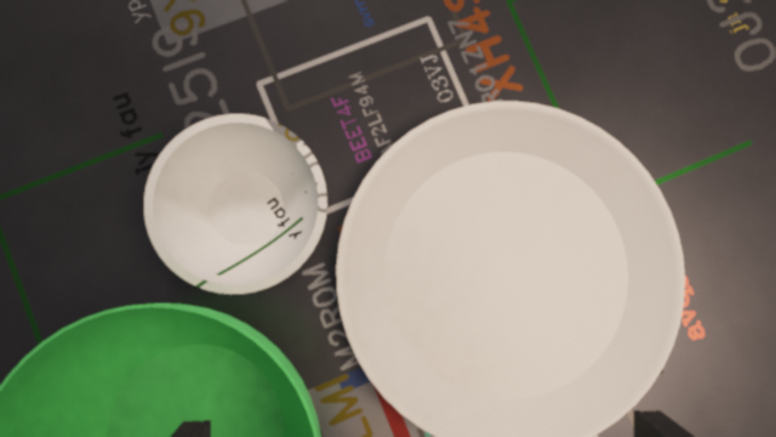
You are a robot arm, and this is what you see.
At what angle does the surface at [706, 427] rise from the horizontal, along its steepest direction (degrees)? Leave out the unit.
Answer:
0
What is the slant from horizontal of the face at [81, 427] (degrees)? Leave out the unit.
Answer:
58
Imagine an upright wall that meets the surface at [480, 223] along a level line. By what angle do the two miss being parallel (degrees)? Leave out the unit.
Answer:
90
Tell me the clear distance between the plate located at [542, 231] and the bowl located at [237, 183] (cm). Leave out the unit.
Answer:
1.2
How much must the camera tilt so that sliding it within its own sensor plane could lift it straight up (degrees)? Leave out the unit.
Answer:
84
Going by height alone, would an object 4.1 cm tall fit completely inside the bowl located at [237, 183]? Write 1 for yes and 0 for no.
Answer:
0
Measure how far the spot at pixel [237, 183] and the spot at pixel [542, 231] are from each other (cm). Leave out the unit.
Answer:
15.2
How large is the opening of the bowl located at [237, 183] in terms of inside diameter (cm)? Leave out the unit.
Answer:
7.4
